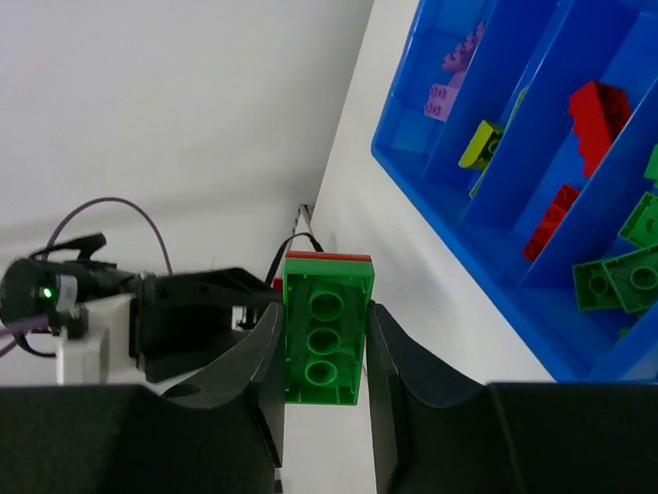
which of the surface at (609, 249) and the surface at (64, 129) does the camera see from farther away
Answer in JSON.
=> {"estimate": "surface at (64, 129)"}
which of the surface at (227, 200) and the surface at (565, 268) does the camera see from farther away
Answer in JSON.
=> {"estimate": "surface at (227, 200)"}
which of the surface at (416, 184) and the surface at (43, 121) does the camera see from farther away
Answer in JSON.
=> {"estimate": "surface at (43, 121)"}
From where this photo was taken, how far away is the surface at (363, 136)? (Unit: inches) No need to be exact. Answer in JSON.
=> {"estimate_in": 27}
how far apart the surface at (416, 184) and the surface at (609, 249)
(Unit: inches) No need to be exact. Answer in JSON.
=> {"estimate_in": 7}
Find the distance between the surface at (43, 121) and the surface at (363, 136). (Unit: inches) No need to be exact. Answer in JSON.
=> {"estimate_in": 24}
